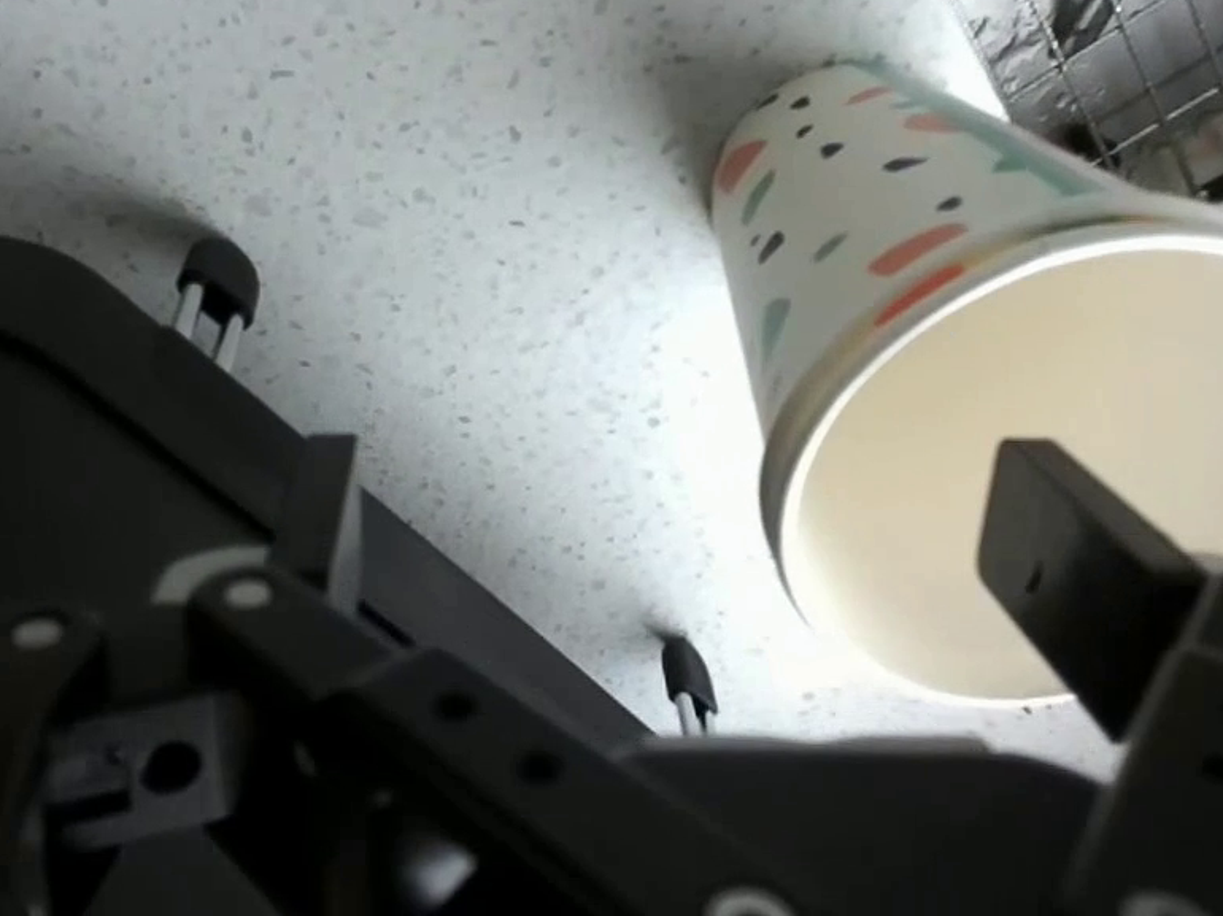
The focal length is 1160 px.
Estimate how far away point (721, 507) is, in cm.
33.1
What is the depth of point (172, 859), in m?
0.15
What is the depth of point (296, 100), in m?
0.26
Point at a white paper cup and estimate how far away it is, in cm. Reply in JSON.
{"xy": [960, 278], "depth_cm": 15.8}
